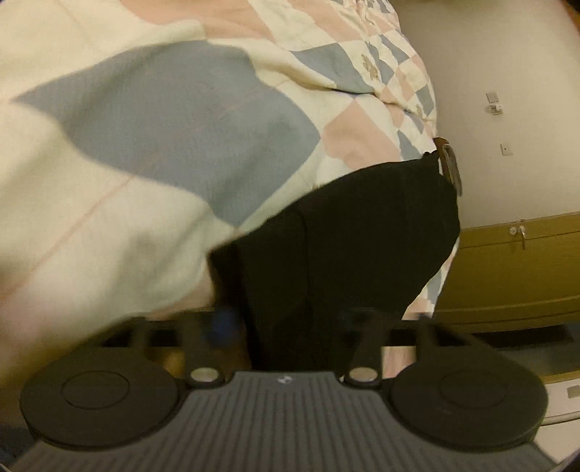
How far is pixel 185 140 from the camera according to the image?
128 millimetres

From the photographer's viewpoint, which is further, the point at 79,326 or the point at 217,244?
the point at 217,244

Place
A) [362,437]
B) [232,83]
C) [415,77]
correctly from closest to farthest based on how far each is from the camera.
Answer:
[362,437]
[232,83]
[415,77]

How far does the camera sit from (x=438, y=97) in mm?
1657

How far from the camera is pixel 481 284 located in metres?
1.571

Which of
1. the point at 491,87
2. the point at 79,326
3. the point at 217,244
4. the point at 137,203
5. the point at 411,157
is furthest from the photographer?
the point at 491,87

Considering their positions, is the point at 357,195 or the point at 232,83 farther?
the point at 357,195

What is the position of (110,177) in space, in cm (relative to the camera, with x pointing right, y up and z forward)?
(-7.3, 2.3, 9.2)

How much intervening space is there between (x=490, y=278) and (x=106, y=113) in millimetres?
2122

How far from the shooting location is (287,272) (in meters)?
0.150

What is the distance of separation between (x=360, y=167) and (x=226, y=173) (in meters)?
0.199

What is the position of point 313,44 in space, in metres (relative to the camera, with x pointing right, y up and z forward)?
(0.032, 0.242, 0.284)

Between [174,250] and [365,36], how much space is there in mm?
585

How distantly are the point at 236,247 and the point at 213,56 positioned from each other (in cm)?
13.4

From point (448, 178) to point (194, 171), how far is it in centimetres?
109.5

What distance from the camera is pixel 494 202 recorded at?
158.8 cm

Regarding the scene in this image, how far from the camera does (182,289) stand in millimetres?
116

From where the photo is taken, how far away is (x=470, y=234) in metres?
1.503

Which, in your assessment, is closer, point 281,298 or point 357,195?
point 281,298

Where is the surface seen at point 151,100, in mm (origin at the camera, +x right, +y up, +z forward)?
(-69, 68, 112)

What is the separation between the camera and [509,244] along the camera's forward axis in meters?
1.323

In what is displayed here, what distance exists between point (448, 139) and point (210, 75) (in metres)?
2.113

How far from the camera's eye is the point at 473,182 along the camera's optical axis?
166.5 centimetres
